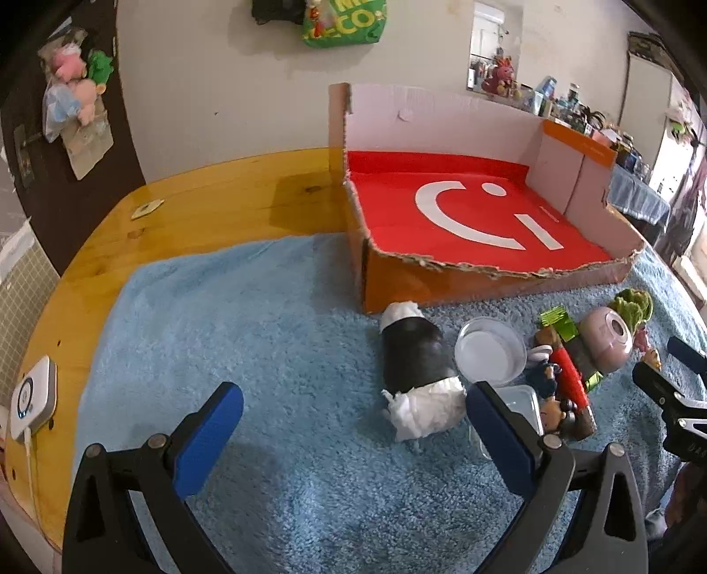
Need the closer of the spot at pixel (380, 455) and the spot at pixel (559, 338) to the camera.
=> The spot at pixel (380, 455)
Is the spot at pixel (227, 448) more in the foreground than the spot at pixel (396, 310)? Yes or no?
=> Yes
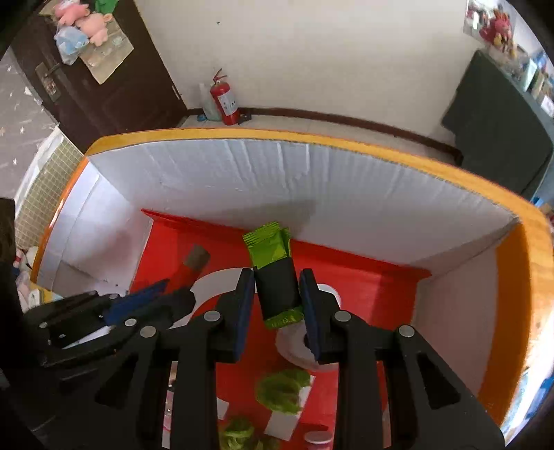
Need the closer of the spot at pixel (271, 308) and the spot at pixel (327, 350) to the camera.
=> The spot at pixel (327, 350)
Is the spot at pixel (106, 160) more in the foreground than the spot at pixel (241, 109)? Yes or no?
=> Yes
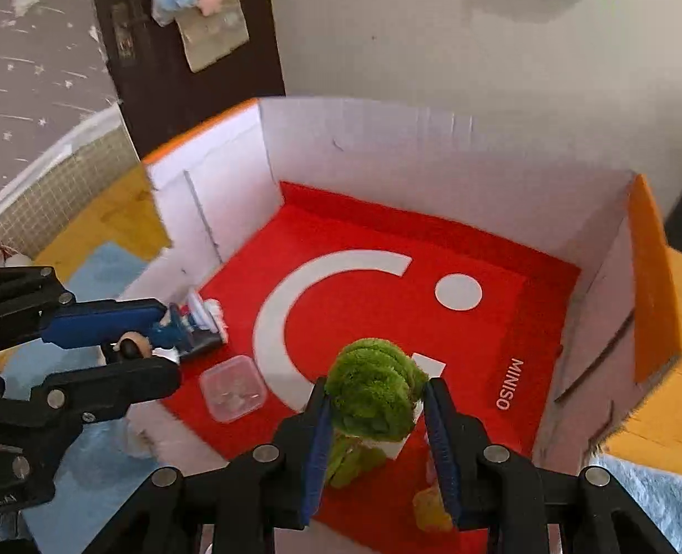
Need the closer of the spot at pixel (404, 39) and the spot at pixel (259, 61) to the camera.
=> The spot at pixel (404, 39)
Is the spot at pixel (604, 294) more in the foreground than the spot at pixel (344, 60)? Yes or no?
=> Yes
